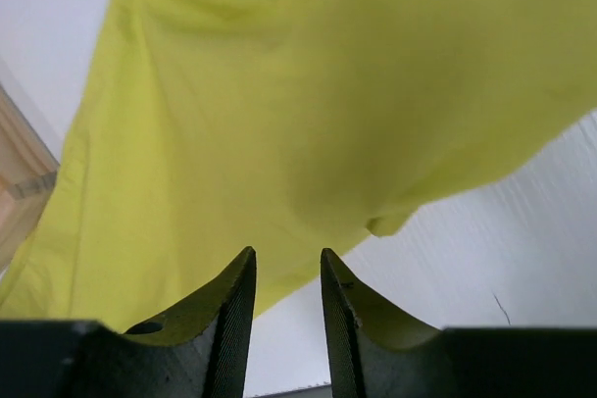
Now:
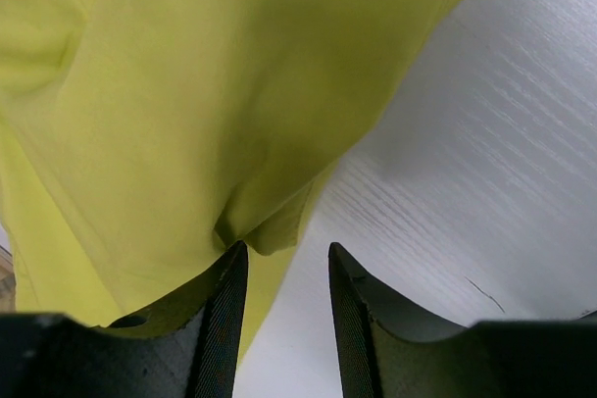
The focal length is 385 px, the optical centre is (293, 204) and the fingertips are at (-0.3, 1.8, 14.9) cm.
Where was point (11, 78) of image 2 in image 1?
[165, 10]
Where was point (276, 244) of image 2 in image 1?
[387, 230]
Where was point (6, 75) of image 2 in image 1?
[160, 5]
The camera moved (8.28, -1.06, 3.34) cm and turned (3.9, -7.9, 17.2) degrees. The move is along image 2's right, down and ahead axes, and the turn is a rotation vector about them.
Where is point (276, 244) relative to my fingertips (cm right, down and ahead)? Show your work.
In image 1: (387, 230)
Lens distortion: small
With the camera's turn undone = (387, 230) rotated by (-3.9, 7.9, -17.2) degrees = (453, 219)
Shift in x = 453 − 276 = 177 px
Pixels from centre = 453 − 293 = 160 px
Depth = (focal length × move right − pixels from centre × move ahead) / shift = (385 × 8.28 − 160 × 3.34) / 177 = (3187.8 − 534.4) / 177 = 2653.4 / 177 = 15.0 cm
Right of the camera = (x − centre x) × depth / focal length = (276 − 293) × 15.0 / 385 = -0.7 cm
Down from the camera = (y − centre y) × depth / focal length = (244 − 204) × 15.0 / 385 = 1.6 cm
From the fingertips = (right, down, depth) − fingertips = (-0.7, 1.6, 15.0) − (-0.3, 1.8, 14.9) = (-0.4, -0.2, 0.1) cm
Between the fingers? yes
